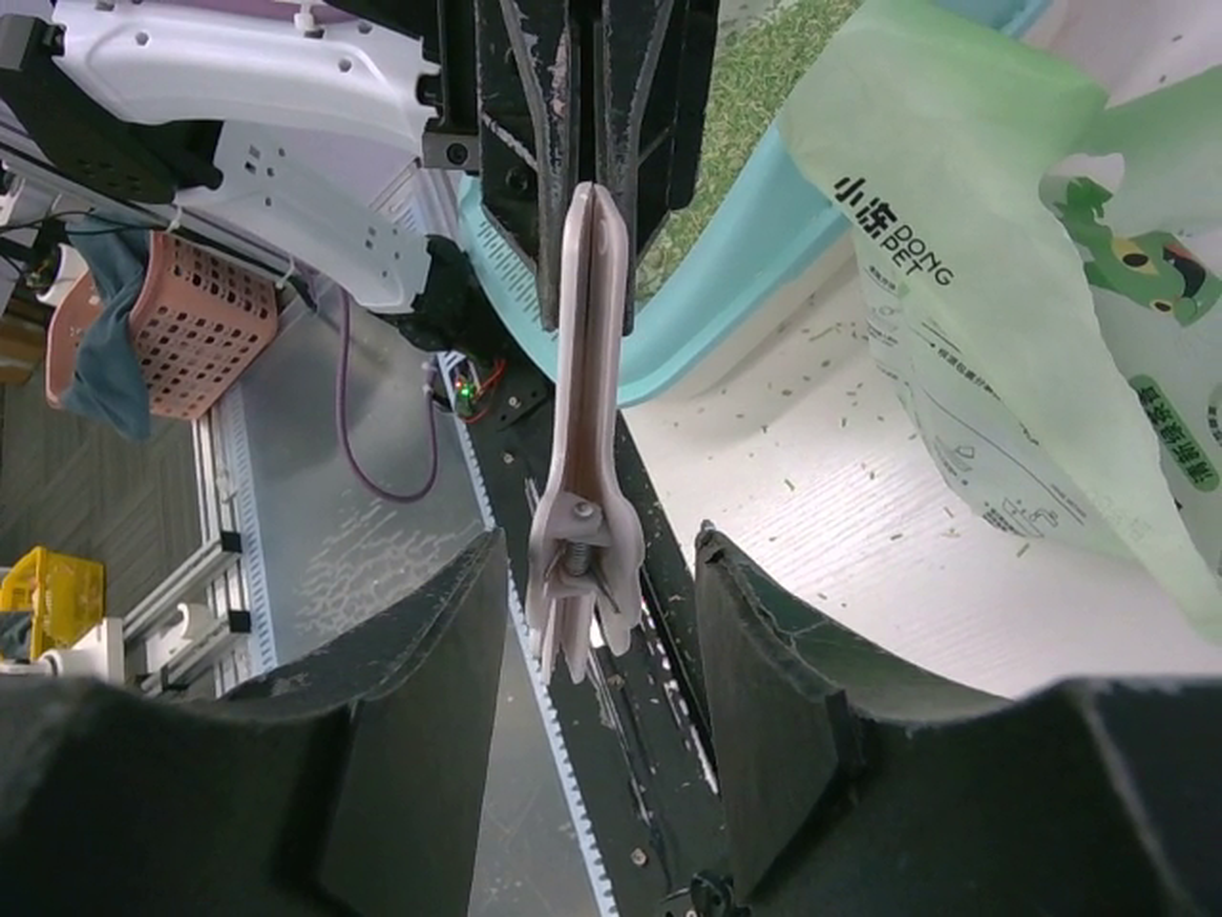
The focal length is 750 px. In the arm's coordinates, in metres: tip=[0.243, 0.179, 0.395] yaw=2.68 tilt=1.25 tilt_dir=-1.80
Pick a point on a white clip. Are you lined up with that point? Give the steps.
White clip: at (583, 383)
Where the gripper would land, going straight down: (606, 546)
Gap right in the picture ≈ 0.004 m
Gap up in the picture ≈ 0.030 m
Picture right, in the arm's axes = (cos(yaw), sin(yaw)) = (cos(2.68), sin(2.68)) = (-0.895, 0.445)
Picture up, in the arm's axes = (-sin(yaw), cos(yaw)) = (-0.445, -0.895)
Move = gap right · picture right + gap up · picture up = 0.004 · (-0.895, 0.445) + 0.030 · (-0.445, -0.895) = (-0.017, -0.025) m
Goal = tip + move = (0.243, 0.179) + (-0.017, -0.025) = (0.226, 0.154) m
Length of the move = √((-0.017)² + (-0.025)²) = 0.030 m
Lined up (within 0.02 m)? 0.030 ≥ 0.02, so no
